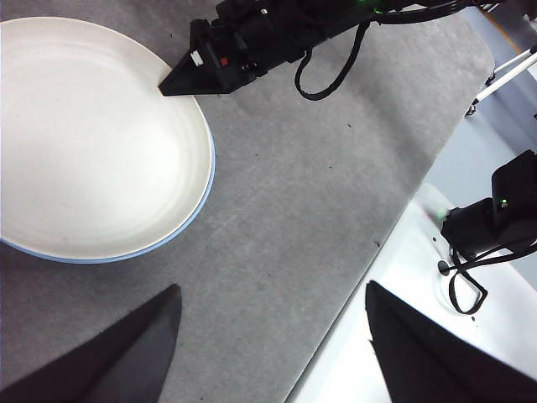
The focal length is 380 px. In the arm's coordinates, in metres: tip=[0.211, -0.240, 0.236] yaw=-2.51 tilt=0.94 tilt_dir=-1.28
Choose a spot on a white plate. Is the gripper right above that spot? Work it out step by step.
White plate: at (106, 171)
Where the gripper would land: (161, 364)
Gap right in the picture ≈ -0.069 m
Gap up in the picture ≈ 0.138 m
Picture right, in the arm's axes = (cos(yaw), sin(yaw)) = (cos(-2.51), sin(-2.51)) = (-0.807, -0.590)
Picture up, in the arm's axes = (-sin(yaw), cos(yaw)) = (0.590, -0.807)
Move = gap right × picture right + gap up × picture up = -0.069 × (-0.807, -0.590) + 0.138 × (0.590, -0.807) = (0.137, -0.071) m
New position = tip + move = (0.211, -0.240) + (0.137, -0.071) = (0.348, -0.311) m
Distance to move = √(0.137² + (-0.071)²) = 0.154 m
Lined up (within 0.02 m)? 0.154 ≥ 0.02, so no
